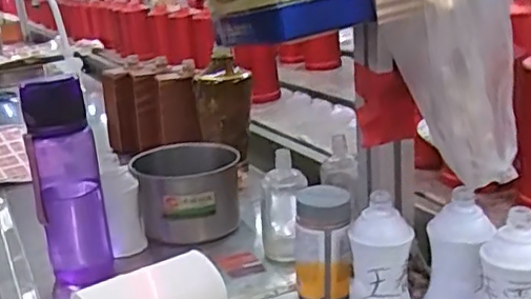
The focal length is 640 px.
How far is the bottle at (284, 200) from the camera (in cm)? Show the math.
Edges: (289, 150), (269, 260)
Actual size ~ 12.5 cm
Size in the image = sqrt((289 - 269)**2 + (260 - 150)**2) = 112 px
Distance from the camera = focal length * actual size / size in the image = 640 * 12.5 / 112 = 71.4 cm
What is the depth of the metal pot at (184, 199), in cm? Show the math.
Edges: (128, 165), (239, 165)
Actual size ~ 14.3 cm
Size in the image = 239 - 128 = 111 px
Distance from the camera = focal length * actual size / size in the image = 640 * 14.3 / 111 = 82.5 cm
